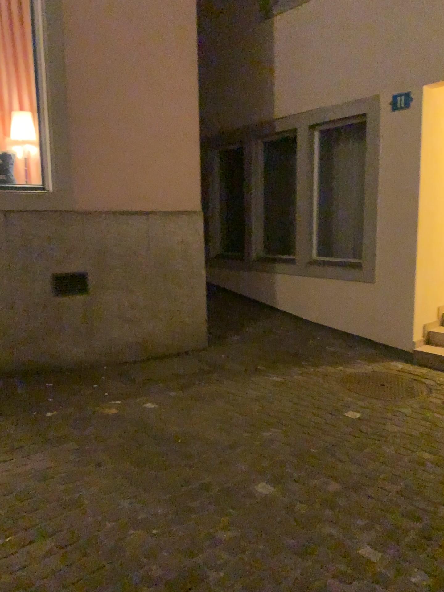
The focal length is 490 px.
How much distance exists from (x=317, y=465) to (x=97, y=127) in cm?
330

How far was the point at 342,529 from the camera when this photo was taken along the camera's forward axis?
7.25 feet

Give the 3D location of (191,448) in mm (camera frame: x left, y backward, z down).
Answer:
(171, -2883, 933)

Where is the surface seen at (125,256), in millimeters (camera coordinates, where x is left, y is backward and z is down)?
(893, -4566, -304)

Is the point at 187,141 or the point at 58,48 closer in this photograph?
the point at 58,48

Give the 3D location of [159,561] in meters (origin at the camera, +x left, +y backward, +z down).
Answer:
(0.25, -1.97, 1.09)

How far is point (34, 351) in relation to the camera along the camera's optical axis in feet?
13.8

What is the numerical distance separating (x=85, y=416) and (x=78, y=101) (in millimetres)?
2649

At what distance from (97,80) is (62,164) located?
0.79 meters

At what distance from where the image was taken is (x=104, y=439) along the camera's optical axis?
2941 millimetres

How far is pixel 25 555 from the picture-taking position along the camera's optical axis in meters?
1.97

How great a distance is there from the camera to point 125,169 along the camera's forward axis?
450 cm

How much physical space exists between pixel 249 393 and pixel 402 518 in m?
1.64

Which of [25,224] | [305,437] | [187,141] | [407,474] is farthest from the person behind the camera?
[187,141]

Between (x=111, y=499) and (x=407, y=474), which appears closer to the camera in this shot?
(x=111, y=499)

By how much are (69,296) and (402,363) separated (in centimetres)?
314

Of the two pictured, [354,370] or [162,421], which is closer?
[162,421]

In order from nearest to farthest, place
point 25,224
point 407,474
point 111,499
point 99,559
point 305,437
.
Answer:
point 99,559
point 111,499
point 407,474
point 305,437
point 25,224

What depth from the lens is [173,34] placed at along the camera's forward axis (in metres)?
4.62

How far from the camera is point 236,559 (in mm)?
2004

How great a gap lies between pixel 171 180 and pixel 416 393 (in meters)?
2.90

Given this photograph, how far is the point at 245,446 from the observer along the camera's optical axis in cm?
294

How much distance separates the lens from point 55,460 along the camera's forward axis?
267 centimetres
